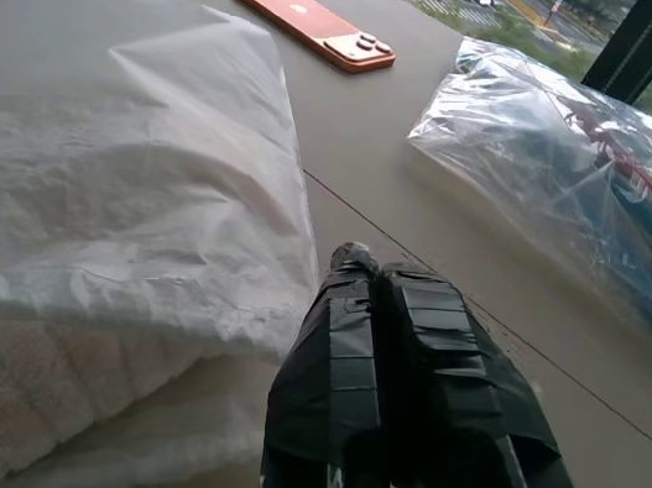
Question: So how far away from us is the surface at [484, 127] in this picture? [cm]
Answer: 30

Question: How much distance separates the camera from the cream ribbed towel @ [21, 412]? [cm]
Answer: 10

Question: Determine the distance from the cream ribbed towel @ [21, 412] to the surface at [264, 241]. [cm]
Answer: 7

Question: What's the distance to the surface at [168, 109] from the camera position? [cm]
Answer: 14

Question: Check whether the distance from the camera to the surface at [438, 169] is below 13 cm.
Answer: No

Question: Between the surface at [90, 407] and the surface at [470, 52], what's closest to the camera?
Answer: surface at [90, 407]

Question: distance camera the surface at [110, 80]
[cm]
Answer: 14

